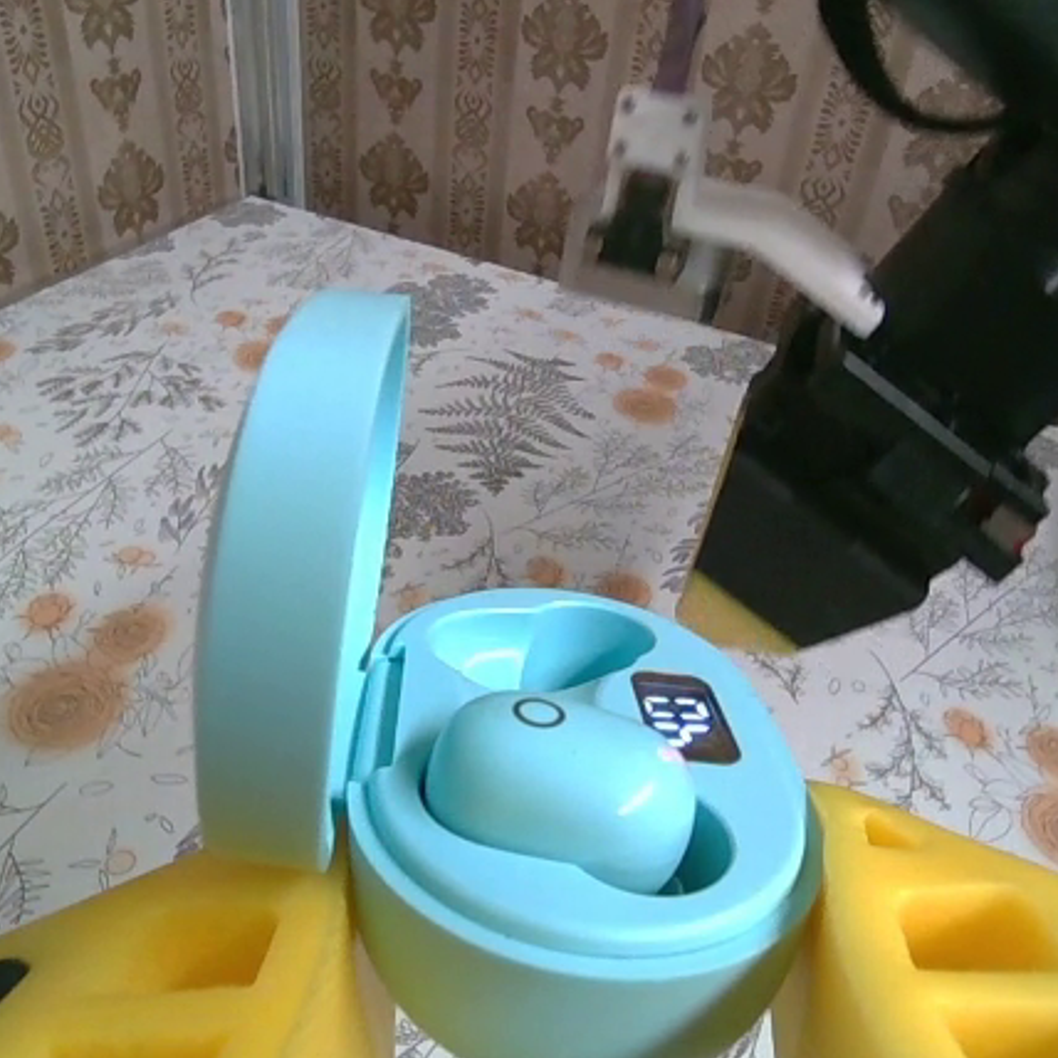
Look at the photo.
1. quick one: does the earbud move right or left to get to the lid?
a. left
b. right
a
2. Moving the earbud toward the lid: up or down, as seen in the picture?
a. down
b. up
b
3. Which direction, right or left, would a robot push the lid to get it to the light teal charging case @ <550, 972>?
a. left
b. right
b
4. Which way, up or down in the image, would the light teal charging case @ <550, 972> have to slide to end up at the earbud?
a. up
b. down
a
